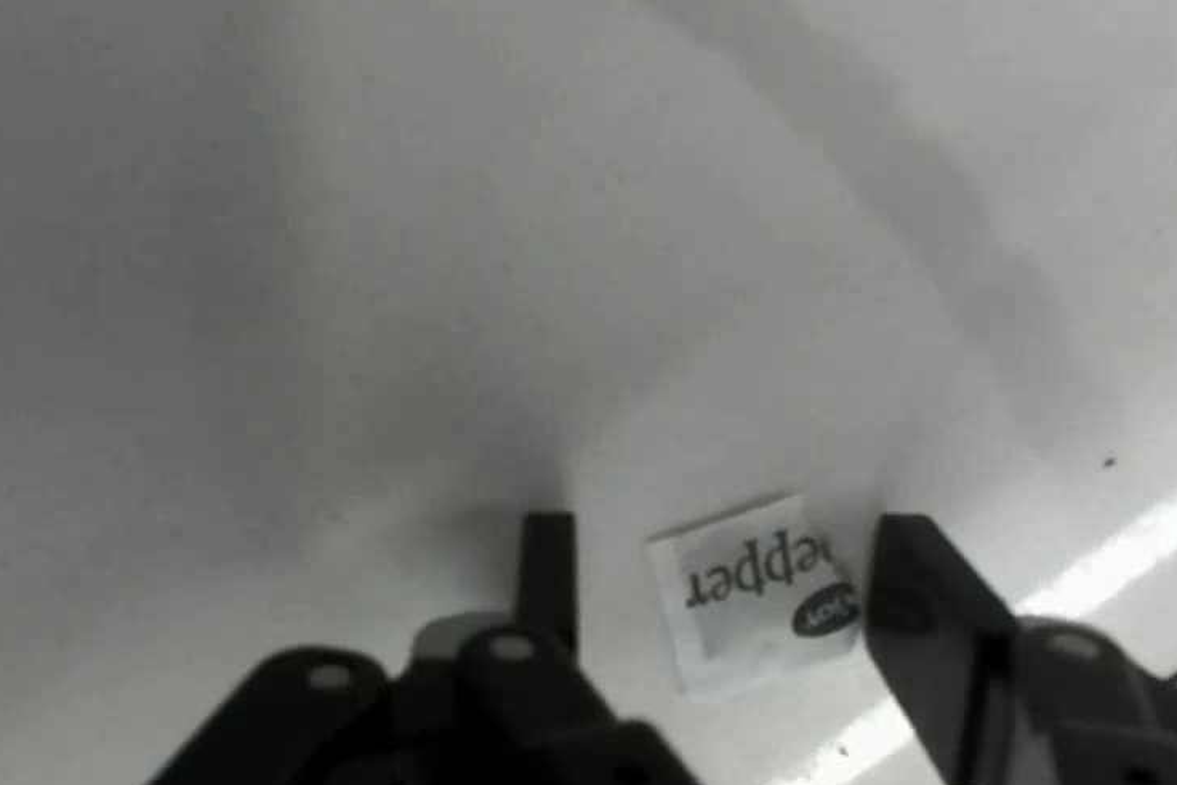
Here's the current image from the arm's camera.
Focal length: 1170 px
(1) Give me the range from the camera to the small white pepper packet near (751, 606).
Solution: 6.7 in
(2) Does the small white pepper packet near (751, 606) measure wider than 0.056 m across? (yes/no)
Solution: No
